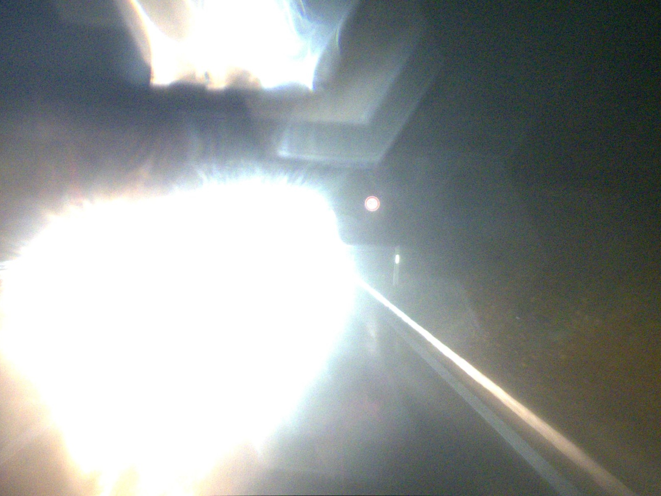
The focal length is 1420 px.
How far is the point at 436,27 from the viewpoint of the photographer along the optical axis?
4049cm

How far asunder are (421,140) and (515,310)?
38.3 meters

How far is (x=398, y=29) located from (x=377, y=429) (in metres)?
19.7

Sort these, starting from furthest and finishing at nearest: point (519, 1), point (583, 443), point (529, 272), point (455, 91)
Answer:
point (455, 91) → point (519, 1) → point (529, 272) → point (583, 443)

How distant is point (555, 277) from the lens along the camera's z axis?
19.3 meters

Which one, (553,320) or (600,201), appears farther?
(600,201)

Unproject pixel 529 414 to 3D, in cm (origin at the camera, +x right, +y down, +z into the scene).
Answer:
(162, 135, 1151)

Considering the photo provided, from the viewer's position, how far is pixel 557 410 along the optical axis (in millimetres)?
11793

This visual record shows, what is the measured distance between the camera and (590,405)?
38.8 feet

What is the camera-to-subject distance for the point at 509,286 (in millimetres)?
21271

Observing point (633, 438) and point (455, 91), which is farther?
point (455, 91)

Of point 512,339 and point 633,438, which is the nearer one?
point 633,438

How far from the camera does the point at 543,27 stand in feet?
101

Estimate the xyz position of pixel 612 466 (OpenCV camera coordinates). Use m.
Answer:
(1.74, 1.34, 8.75)

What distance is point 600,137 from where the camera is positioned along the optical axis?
92.2ft

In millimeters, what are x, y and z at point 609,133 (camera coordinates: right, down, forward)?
(5795, -2362, 29372)

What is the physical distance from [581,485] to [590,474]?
18cm

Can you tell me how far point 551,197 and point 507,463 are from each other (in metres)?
14.7

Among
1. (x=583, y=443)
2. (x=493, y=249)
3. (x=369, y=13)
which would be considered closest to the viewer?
(x=583, y=443)

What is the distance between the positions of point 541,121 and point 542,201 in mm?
8972

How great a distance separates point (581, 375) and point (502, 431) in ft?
9.96

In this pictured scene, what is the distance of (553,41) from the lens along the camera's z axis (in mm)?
32090

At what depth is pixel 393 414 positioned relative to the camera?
57701 mm
